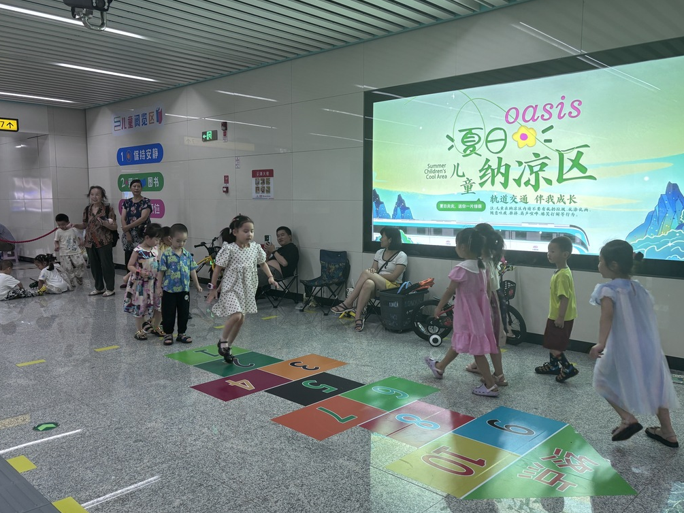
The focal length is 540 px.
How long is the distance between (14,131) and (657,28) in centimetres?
1115

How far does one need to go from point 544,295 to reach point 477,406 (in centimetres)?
218

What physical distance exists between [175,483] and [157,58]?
6992mm

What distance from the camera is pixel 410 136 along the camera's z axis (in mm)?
6857

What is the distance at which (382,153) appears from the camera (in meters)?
7.13

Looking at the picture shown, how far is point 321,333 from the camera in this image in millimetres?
6470

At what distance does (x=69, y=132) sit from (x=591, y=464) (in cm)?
1284

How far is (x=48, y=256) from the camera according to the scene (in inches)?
376

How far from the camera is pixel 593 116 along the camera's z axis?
5.47 meters

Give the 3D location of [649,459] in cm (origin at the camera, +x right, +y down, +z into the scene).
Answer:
(186, 123, 329)

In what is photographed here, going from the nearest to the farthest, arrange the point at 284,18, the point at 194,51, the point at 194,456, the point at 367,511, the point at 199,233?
the point at 367,511, the point at 194,456, the point at 284,18, the point at 194,51, the point at 199,233

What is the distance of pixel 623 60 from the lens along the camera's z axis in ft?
17.0

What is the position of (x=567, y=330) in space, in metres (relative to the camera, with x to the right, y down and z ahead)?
(1.97, 0.64, 4.72)

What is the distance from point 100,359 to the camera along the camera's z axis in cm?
539

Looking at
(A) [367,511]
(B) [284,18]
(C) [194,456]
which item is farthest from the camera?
(B) [284,18]

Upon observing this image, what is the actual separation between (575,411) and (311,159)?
17.0 ft

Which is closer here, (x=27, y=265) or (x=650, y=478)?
(x=650, y=478)

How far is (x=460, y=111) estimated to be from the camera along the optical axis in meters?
6.41

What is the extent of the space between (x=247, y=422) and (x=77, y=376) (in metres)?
1.97

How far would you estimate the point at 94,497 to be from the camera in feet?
9.38

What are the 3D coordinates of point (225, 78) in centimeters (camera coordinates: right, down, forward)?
(-198, -302, 921)

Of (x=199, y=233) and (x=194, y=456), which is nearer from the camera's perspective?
(x=194, y=456)

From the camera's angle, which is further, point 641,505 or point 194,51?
point 194,51
